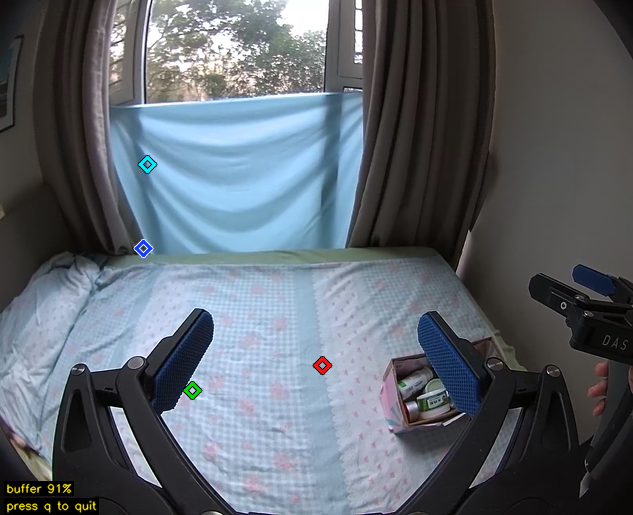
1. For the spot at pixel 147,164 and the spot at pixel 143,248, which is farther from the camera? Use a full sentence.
Comparing how far the spot at pixel 147,164 and the spot at pixel 143,248 are from the camera, the farther is the spot at pixel 143,248.
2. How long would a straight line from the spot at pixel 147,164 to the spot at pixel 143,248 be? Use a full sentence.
In the real scene, the spot at pixel 147,164 and the spot at pixel 143,248 are separated by 46 centimeters, point to point.
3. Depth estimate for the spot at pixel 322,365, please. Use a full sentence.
The estimated depth of the spot at pixel 322,365 from the camera is 59 centimeters.
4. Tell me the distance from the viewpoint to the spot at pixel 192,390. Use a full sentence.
The distance between the lens and the spot at pixel 192,390 is 48 centimeters.
